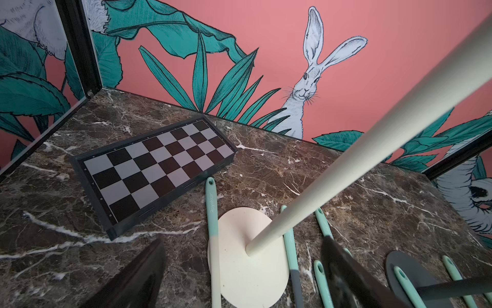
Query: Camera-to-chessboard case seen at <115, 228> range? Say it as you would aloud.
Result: twenty-two centimetres
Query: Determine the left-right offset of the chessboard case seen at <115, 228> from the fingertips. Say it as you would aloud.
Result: sixteen centimetres to the left
